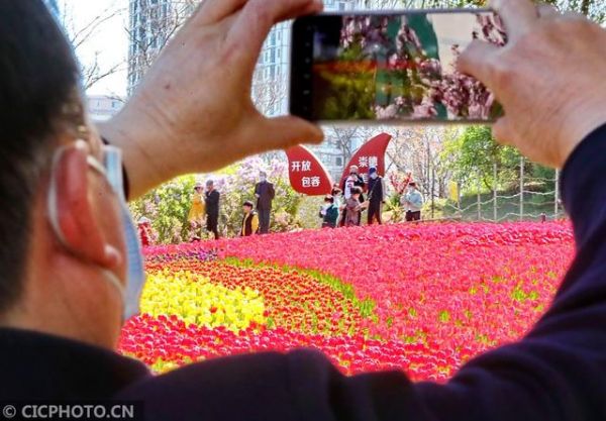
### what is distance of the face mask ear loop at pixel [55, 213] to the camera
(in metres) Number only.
0.847

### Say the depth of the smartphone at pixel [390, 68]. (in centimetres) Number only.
108.3

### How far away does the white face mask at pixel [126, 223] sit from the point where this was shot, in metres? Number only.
0.924

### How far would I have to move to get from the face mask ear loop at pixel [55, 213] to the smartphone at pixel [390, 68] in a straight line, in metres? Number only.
0.357

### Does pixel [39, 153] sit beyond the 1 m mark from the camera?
nope

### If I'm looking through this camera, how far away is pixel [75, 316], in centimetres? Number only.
85.9

